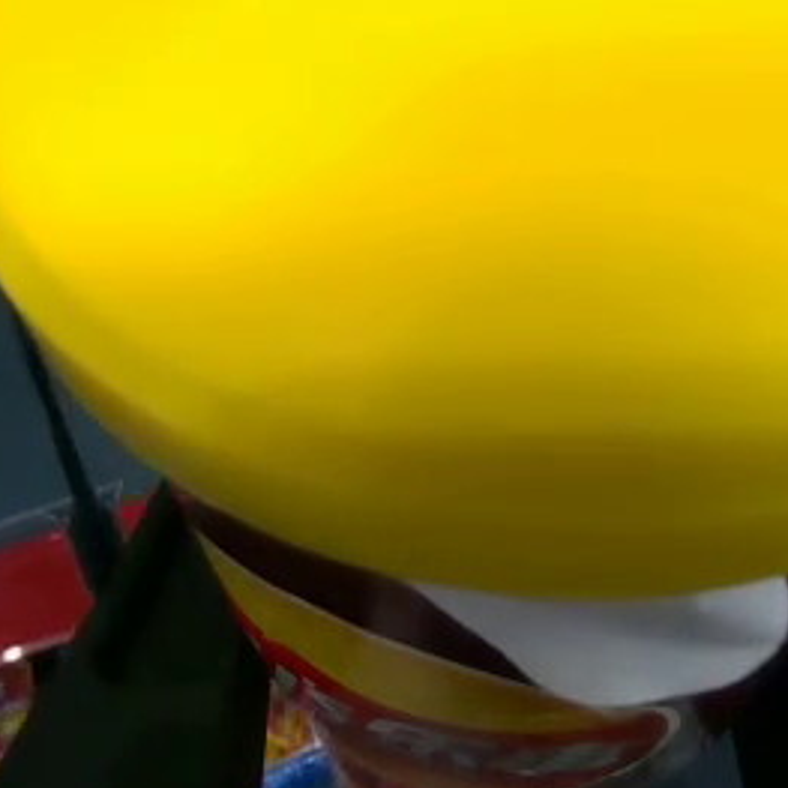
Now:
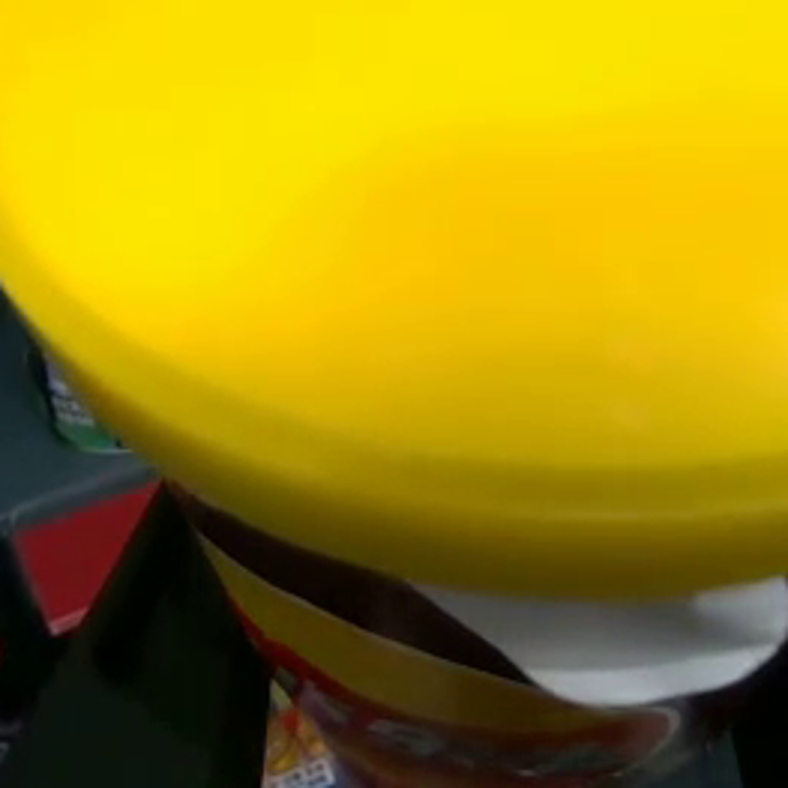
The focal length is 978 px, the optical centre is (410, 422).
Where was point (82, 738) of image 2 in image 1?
on the gripper
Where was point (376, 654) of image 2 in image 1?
on the gripper
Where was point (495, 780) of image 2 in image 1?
on the gripper
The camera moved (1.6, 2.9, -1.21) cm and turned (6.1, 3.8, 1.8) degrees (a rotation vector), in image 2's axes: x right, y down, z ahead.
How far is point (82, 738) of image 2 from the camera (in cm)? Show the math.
Match in image 1: it moves with the camera, so can't triangulate
Estimated depth ≈ 7.4 cm
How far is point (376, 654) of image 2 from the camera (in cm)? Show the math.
Match in image 1: it moves with the camera, so can't triangulate
Estimated depth ≈ 6.4 cm
